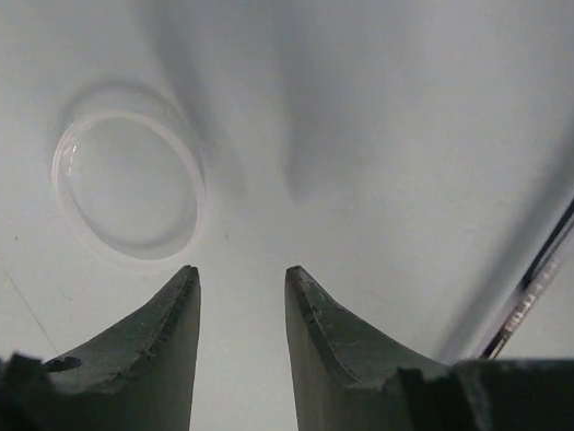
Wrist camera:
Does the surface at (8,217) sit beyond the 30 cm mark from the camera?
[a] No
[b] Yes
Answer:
a
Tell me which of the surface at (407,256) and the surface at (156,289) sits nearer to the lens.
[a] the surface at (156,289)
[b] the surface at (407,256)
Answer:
b
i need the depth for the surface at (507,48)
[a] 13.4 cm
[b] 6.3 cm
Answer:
a
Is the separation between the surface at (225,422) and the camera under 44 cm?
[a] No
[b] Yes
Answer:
b
